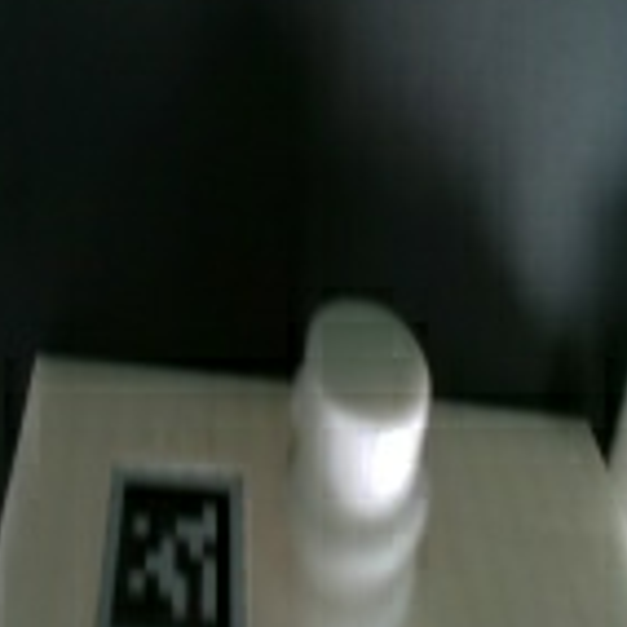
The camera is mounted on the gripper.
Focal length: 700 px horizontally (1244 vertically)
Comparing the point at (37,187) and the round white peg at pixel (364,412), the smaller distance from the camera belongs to the round white peg at pixel (364,412).
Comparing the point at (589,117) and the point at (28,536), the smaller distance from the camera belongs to the point at (28,536).
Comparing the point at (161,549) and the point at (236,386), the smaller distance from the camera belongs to the point at (161,549).
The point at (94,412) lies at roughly 135 mm from the camera.
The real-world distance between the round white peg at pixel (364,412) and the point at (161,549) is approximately 40 mm.
